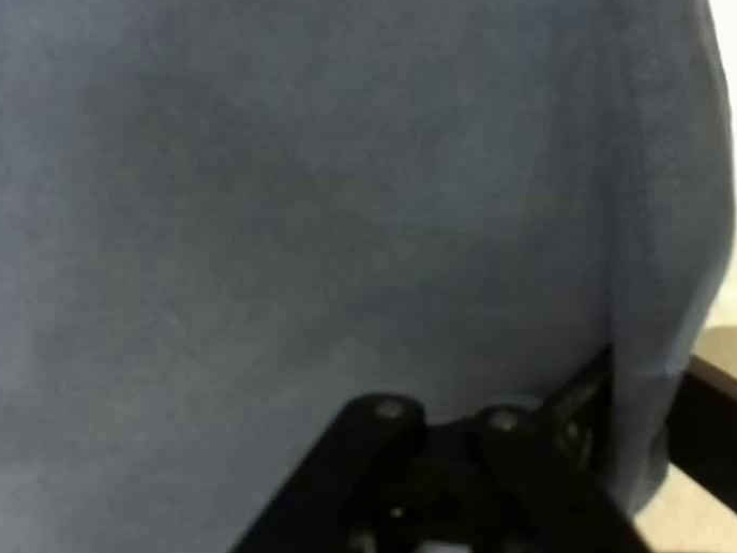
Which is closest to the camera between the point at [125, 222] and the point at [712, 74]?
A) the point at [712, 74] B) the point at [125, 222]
A)
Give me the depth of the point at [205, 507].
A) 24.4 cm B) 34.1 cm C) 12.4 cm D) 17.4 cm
D)
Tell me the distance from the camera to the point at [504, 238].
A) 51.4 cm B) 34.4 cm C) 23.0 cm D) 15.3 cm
D)
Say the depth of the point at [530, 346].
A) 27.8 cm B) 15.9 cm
B)
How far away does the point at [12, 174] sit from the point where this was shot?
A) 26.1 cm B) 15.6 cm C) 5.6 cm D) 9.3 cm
B)
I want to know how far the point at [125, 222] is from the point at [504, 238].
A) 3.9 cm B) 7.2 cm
B)
